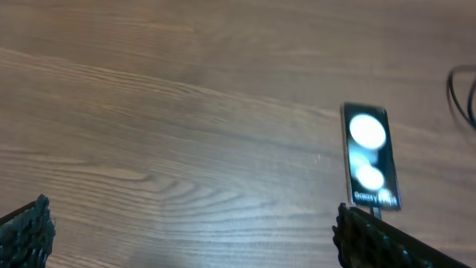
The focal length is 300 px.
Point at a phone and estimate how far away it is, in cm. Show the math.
Pixel: (372, 178)
Edges: (367, 106), (375, 207)
Apparent span = sqrt((375 - 367)^2 + (207 - 106)^2) = 101 px
Real span ≈ 16.0 cm
Depth = focal length * real span / apparent span = 300 * 16.0 / 101 = 47.5 cm
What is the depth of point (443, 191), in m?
0.437
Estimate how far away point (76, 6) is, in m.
0.571
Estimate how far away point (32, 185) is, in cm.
41.9
